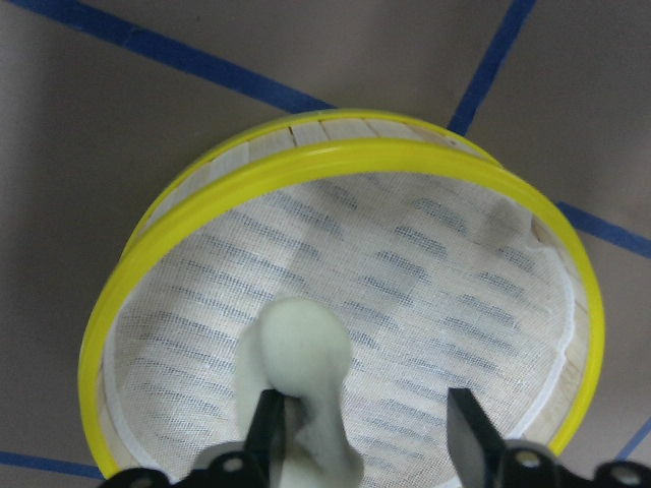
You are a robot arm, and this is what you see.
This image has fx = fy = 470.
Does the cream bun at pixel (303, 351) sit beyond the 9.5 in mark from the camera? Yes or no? No.
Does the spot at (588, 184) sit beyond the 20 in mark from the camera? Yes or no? No.
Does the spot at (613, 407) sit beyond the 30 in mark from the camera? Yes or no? No.
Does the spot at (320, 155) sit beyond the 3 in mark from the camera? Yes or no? Yes.
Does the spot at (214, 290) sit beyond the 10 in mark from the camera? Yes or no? No.
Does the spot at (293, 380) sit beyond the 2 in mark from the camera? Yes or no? Yes.
